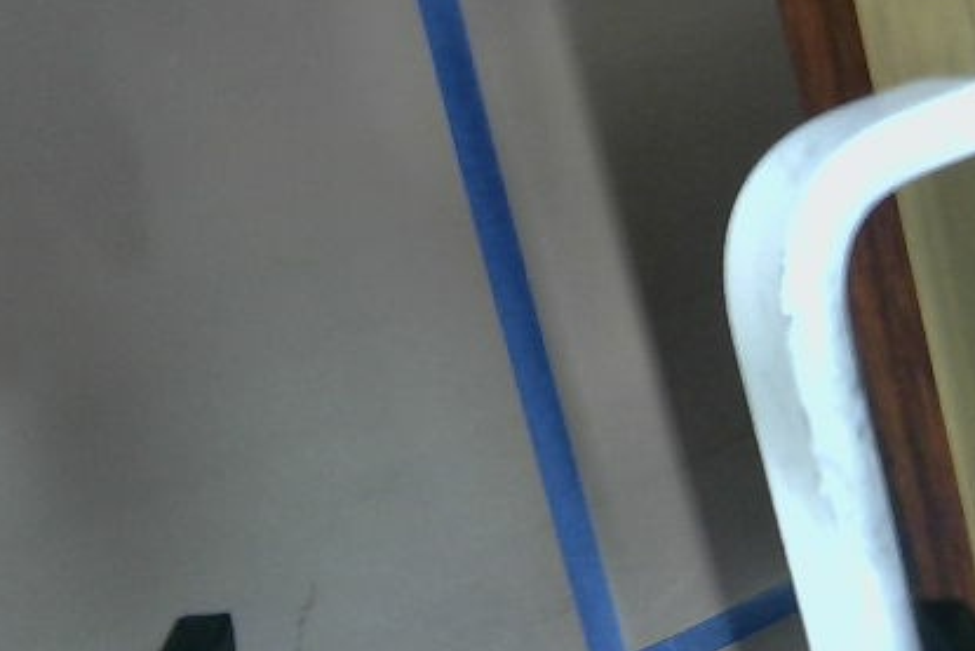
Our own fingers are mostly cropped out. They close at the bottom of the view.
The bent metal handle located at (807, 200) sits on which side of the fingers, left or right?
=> Right.
